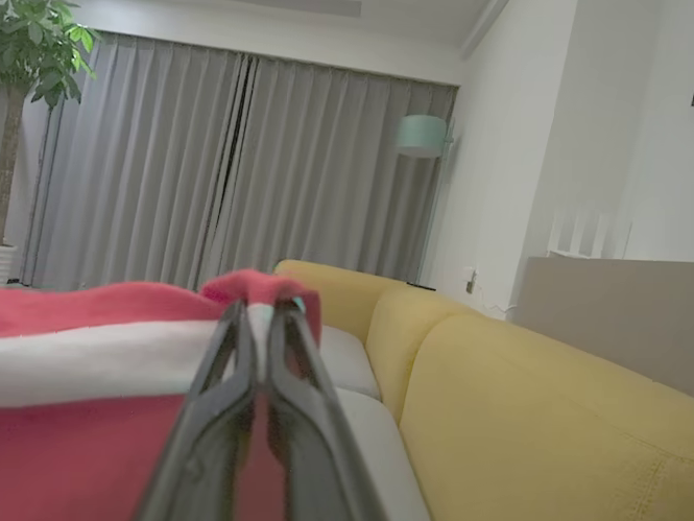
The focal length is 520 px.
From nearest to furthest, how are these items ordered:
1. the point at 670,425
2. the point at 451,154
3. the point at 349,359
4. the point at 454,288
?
the point at 670,425 → the point at 349,359 → the point at 454,288 → the point at 451,154

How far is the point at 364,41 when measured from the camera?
374.0 centimetres

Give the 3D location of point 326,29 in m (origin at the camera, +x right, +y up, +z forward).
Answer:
(-0.157, 1.644, 3.723)

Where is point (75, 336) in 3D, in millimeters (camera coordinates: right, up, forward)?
(-62, -18, 110)

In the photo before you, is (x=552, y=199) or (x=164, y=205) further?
(x=164, y=205)

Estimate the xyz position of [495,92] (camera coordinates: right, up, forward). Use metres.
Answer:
(0.719, 0.833, 2.727)

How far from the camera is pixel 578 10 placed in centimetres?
185.9

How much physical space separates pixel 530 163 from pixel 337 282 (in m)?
1.236

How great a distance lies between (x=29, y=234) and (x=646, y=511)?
4.181 m

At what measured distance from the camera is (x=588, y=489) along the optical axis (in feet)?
1.963

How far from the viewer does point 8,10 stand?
2.752 meters

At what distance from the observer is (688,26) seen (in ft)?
5.651

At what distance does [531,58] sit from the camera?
7.389 ft

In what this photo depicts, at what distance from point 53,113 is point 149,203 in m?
1.037

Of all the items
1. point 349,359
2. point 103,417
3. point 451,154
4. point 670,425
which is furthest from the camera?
point 451,154

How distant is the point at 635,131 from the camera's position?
187.2cm

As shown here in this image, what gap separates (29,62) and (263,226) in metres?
1.858

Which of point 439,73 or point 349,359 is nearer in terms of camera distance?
point 349,359

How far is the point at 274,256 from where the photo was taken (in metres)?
3.745

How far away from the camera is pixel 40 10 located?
9.374 ft

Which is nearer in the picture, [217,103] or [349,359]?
[349,359]

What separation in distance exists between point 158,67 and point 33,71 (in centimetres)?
98.1

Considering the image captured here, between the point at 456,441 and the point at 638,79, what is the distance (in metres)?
1.459
